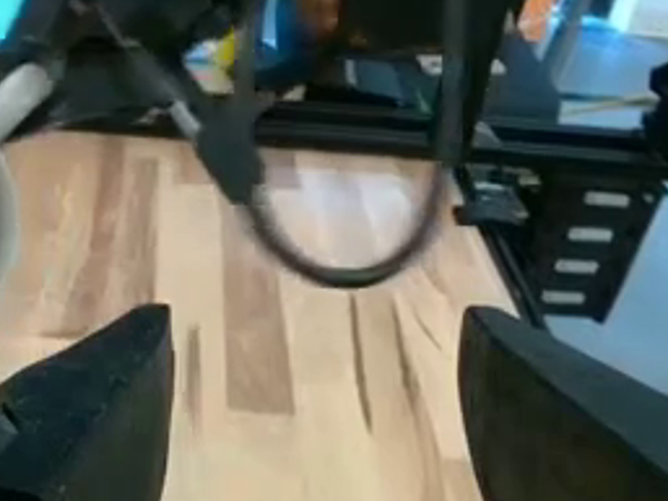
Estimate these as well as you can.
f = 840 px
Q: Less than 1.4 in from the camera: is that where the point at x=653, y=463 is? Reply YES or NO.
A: NO
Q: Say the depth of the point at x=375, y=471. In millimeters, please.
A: Measured from the camera, the point at x=375, y=471 is 527 mm away.
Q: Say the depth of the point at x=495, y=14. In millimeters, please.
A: The point at x=495, y=14 sits 309 mm from the camera.
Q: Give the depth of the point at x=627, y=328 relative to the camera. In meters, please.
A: The point at x=627, y=328 has a depth from the camera of 2.189 m.
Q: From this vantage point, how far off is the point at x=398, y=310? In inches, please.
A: From where the picture was taken, the point at x=398, y=310 is about 26.3 in away.
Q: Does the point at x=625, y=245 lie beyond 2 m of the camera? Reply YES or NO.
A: NO
